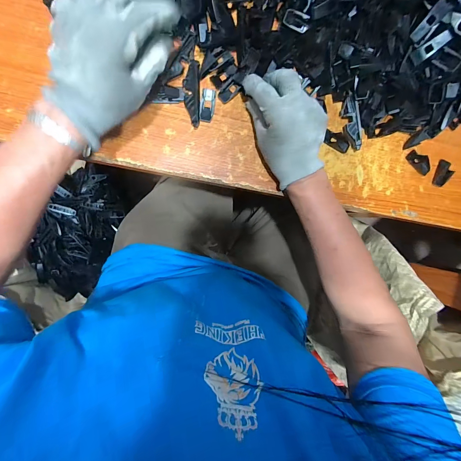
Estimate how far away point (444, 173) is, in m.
0.385
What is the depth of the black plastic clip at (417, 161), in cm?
38.5
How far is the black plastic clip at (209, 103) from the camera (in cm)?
34.1
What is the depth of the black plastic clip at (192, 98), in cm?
33.1
